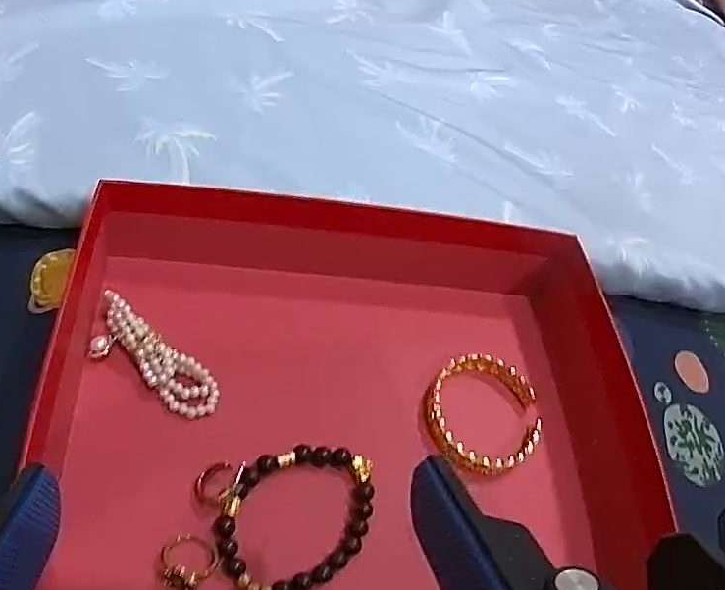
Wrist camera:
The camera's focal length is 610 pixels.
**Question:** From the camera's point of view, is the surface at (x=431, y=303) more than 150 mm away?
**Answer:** Yes

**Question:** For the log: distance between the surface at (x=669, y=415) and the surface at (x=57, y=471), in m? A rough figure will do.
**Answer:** About 0.31 m, straight-line.

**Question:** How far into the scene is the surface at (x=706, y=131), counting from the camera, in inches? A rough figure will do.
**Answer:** Close to 21 in.

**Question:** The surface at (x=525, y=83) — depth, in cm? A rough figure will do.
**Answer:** 45 cm.

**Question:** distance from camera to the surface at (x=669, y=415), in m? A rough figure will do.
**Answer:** About 0.31 m.

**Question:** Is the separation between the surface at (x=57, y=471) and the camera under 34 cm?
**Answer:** Yes

